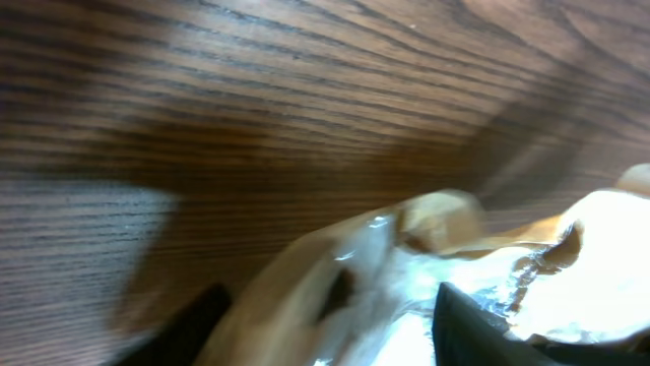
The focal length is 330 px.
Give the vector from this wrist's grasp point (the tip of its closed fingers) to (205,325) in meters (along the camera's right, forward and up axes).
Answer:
(-0.026, -0.021, 0.002)

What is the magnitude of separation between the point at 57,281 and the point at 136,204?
3.5 cm

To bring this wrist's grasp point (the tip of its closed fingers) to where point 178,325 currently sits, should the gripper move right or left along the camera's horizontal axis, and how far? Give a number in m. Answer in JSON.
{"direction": "left", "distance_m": 0.029}

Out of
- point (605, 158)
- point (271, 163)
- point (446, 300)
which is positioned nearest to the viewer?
point (446, 300)

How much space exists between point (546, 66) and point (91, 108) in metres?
0.163

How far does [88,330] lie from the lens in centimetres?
11.5

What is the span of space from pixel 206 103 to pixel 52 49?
0.110 ft

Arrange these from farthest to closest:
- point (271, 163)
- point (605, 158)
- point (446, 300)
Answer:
point (605, 158)
point (271, 163)
point (446, 300)

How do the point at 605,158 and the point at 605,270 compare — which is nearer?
the point at 605,270

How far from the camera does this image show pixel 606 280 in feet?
0.454

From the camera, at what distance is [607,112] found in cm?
17.6

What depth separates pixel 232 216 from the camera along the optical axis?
113 mm

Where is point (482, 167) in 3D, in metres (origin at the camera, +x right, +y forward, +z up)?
(0.075, 0.156, 0.008)

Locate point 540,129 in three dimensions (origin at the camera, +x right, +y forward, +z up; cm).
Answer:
(10.5, 16.0, 2.6)

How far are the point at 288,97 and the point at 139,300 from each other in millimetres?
89

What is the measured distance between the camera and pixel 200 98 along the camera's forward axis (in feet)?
0.289

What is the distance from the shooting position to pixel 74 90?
0.076 m

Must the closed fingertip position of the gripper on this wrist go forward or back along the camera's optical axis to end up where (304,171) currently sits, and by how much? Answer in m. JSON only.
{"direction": "forward", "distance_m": 0.020}

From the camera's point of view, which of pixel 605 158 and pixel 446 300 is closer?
pixel 446 300

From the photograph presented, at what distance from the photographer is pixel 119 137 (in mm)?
85

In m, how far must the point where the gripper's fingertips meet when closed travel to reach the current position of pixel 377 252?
0.037

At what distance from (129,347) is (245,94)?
10.9 cm

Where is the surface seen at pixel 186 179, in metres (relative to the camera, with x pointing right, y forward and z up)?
(-0.042, 0.099, 0.001)

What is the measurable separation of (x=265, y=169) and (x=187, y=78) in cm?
3.6

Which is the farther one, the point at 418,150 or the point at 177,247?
the point at 418,150

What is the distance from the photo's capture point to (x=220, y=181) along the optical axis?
104 millimetres

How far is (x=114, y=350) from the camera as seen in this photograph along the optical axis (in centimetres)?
12.4
